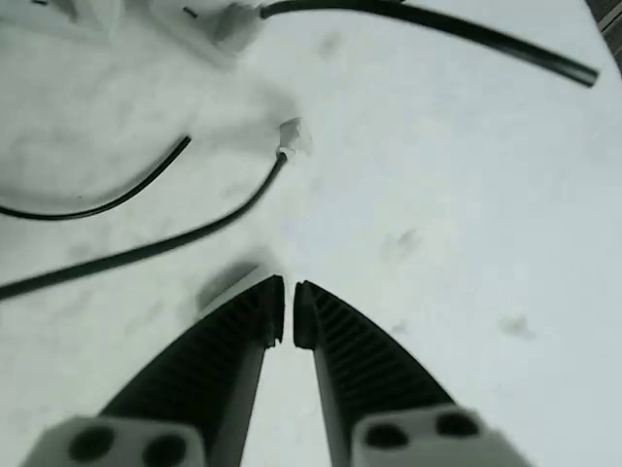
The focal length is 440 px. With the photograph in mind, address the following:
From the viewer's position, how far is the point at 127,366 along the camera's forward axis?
0.797 ft

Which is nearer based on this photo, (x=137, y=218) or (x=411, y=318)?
(x=137, y=218)

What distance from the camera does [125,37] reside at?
21.5cm

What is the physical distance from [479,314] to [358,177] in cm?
13.1

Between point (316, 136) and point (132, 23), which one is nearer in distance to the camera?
point (132, 23)

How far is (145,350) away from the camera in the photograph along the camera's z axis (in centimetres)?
24.4

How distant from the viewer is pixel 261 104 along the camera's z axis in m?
0.238

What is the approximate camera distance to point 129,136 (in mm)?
223

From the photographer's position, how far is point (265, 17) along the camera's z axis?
0.717ft

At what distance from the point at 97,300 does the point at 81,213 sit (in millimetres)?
46

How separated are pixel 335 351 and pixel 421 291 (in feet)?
0.640

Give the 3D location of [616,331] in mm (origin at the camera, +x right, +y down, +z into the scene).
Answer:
(242, 80, 343)

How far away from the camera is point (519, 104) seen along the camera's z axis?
28.3cm

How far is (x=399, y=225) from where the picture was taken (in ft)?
0.896

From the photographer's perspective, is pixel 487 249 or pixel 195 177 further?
pixel 487 249

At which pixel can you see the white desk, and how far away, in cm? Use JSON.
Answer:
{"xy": [466, 195], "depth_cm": 28.3}

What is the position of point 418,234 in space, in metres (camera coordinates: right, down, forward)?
(0.071, 0.004, 0.278)

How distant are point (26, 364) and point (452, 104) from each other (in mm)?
278
